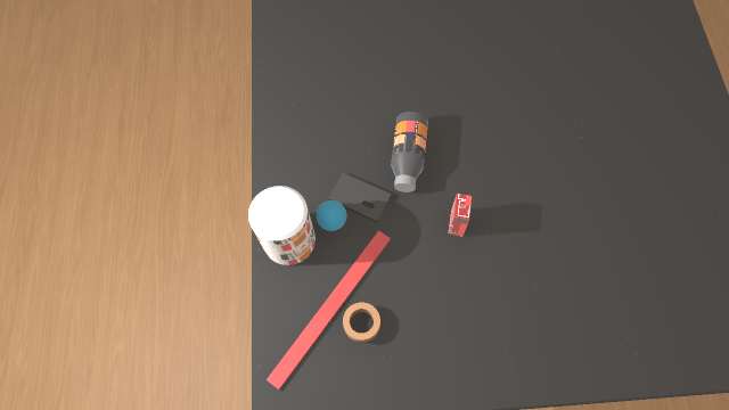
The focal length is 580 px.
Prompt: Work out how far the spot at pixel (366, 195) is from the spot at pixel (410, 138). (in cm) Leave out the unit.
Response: 10.3

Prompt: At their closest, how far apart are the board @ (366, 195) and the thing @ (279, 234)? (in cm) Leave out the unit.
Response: 4.4

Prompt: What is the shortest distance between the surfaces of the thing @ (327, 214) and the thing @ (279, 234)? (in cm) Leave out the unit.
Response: 0.9

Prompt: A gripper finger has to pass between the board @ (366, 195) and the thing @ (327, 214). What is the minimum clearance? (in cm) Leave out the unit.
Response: 0.7

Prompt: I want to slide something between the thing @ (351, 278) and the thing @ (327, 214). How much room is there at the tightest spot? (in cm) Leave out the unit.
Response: 4.4

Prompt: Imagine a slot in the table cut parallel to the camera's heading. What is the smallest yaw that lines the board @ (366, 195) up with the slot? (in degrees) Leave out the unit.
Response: 61

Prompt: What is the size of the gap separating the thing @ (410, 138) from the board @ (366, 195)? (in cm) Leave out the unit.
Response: 0.9

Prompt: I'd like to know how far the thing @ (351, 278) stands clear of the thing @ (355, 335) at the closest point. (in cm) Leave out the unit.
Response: 1.2

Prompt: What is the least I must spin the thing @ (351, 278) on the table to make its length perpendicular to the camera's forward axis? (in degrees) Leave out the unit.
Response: 54

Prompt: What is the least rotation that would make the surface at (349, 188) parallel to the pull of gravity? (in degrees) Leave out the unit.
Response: 90

